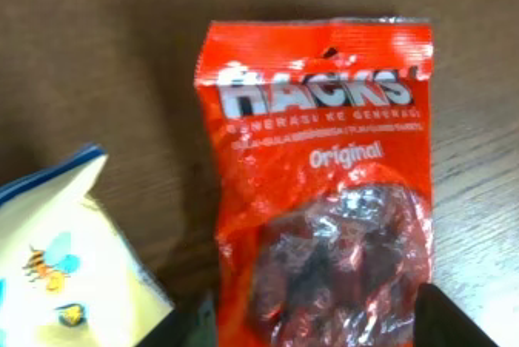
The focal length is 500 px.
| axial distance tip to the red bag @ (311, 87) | 11.4 cm. |
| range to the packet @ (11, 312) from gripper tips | 10.6 cm. |
